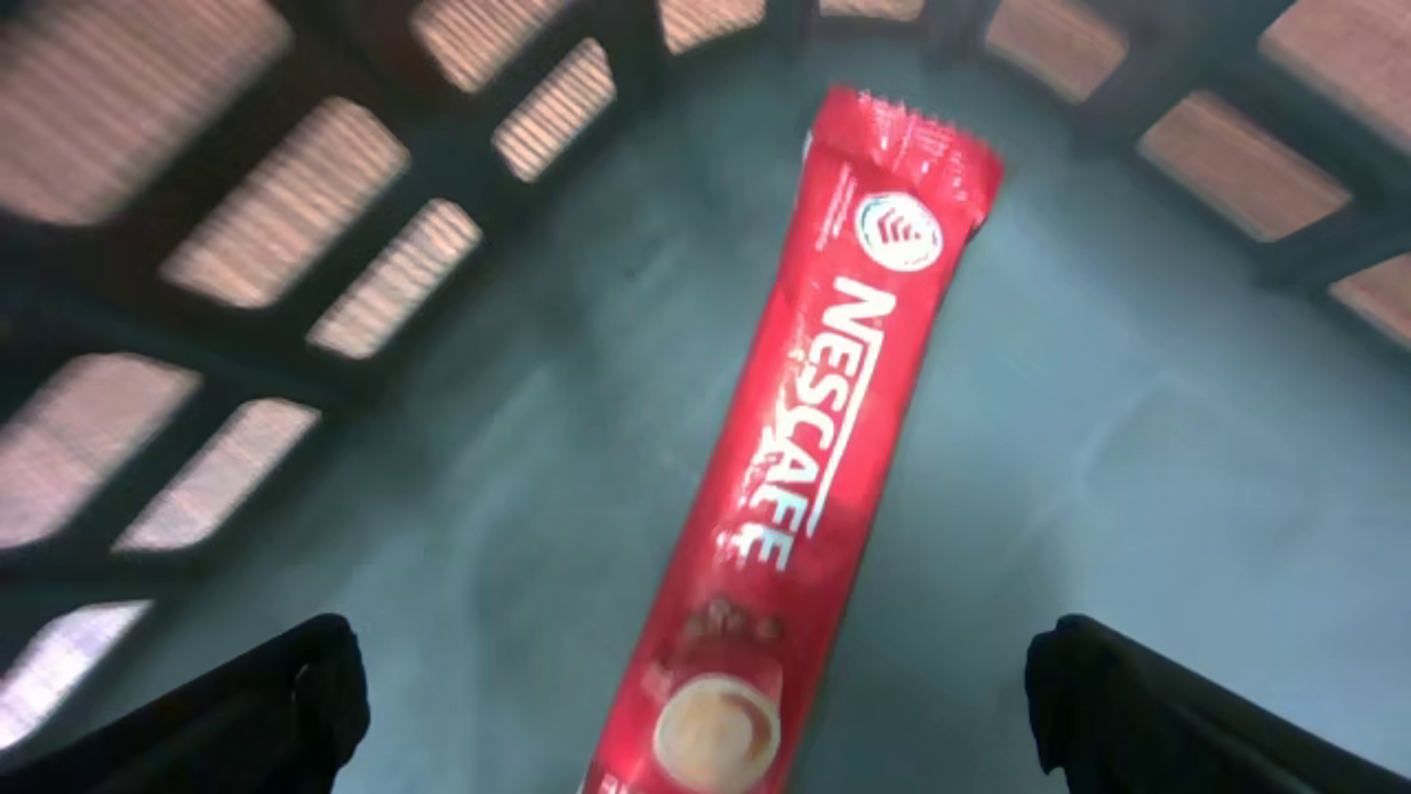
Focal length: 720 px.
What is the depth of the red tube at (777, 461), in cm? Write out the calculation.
Real size: about 2.7 cm
Endpoints: (720, 441), (878, 497)
Size in the image = sqrt((878 - 720)^2 + (497 - 441)^2) = 168 px
Depth = focal length * real size / size in the image = 720 * 2.7 / 168 = 11.6 cm
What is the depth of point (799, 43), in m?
0.130
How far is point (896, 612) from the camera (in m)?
0.118
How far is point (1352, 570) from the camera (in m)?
0.117
